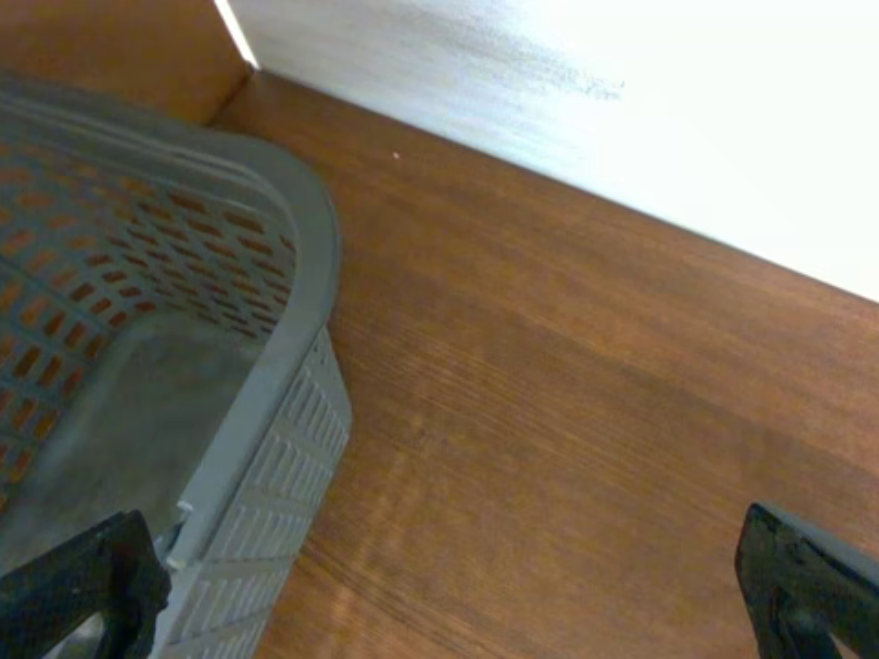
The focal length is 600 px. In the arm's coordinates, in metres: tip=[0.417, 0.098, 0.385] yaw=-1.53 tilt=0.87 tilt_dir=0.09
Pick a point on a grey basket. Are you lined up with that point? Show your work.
Grey basket: pixel (92, 235)
Going straight down, the gripper lands at: (479, 578)
Error right in the image ≈ -0.275 m
Error up in the image ≈ 0.223 m
Image right, in the arm's axes = (cos(yaw), sin(yaw)) = (cos(-1.53), sin(-1.53)) = (0.041, -0.999)
Image up, in the arm's axes = (-sin(yaw), cos(yaw)) = (0.999, 0.041)
Move = error right * image right + error up * image up = -0.275 * (0.041, -0.999) + 0.223 * (0.999, 0.041) = (0.212, 0.284) m
Goal = tip + move = (0.417, 0.098) + (0.212, 0.284) = (0.629, 0.382) m
Distance to move = sqrt(0.212^2 + 0.284^2) = 0.354 m
Lined up (within 0.02 m)? 0.354 >= 0.02, so no
